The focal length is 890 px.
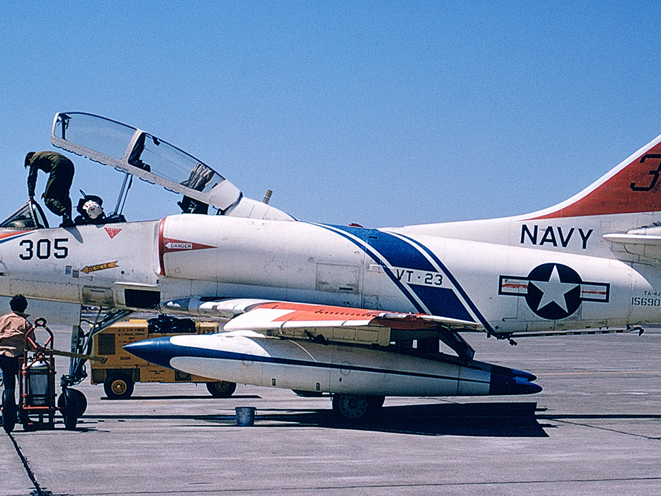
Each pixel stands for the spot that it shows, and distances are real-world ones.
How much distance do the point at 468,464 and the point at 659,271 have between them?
7.07m

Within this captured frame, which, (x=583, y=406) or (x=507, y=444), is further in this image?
(x=583, y=406)

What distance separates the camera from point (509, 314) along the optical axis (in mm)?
15099

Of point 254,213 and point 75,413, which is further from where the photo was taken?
point 254,213

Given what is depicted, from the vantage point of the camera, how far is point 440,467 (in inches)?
389

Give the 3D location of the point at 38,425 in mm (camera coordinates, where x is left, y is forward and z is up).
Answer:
(4118, 12417, -2504)

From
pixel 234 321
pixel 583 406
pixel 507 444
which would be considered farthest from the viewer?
pixel 583 406

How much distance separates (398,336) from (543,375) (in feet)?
38.0

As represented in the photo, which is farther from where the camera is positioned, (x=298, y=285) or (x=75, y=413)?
(x=298, y=285)

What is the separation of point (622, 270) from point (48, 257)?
9.69 m

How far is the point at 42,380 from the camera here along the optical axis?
12.3m

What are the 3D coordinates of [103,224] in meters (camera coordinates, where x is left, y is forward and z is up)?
(3.84, 14.99, 0.40)

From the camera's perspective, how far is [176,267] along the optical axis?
14573mm

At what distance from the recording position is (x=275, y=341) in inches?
538

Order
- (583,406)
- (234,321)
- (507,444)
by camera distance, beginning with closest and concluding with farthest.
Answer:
(507,444) < (234,321) < (583,406)

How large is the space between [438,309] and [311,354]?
2576 millimetres

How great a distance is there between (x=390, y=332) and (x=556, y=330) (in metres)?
3.33

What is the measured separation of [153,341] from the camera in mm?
13642

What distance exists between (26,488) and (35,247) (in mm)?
7334

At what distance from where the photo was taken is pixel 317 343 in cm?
1367

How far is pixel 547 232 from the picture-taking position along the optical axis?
15715mm

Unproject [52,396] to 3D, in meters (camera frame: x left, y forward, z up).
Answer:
(3.92, 12.42, -2.09)

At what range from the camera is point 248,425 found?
43.6 feet
